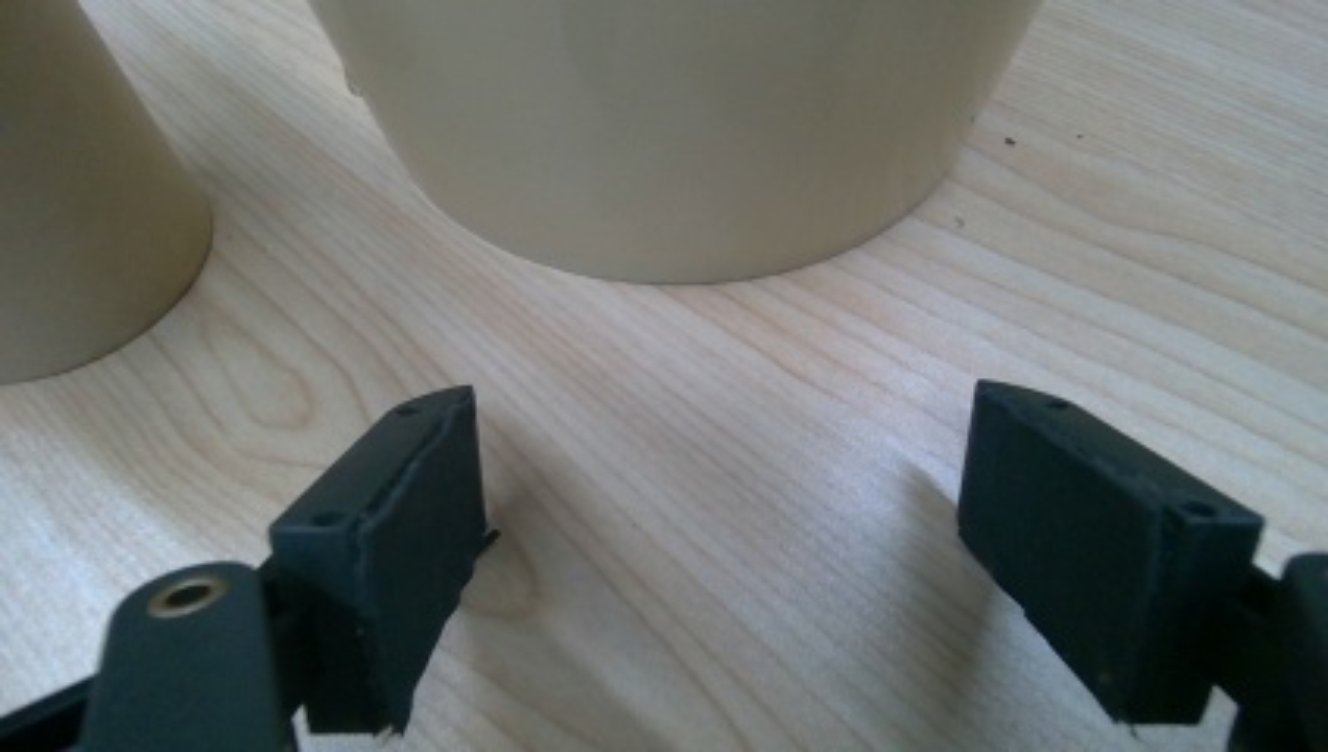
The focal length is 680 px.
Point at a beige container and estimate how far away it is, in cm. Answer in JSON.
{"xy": [674, 130], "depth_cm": 9.4}
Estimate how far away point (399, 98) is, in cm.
11.0
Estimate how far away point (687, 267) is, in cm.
12.3
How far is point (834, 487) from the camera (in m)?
0.108
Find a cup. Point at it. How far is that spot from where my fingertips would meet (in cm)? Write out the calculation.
Where the fingertips would meet: at (716, 415), depth ≈ 11.2 cm
Cup: at (76, 205), depth ≈ 10.4 cm
Ahead = object depth − fingertip depth = 10.4 − 11.2 = -0.8 cm
Right of the fingertips ≈ -9.9 cm
Down from the fingertips ≈ -3.3 cm
Straight-line distance = √(ahead² + right² + down²) = √((-0.8)² + (-9.9)² + (-3.3)²) = 10.5 cm
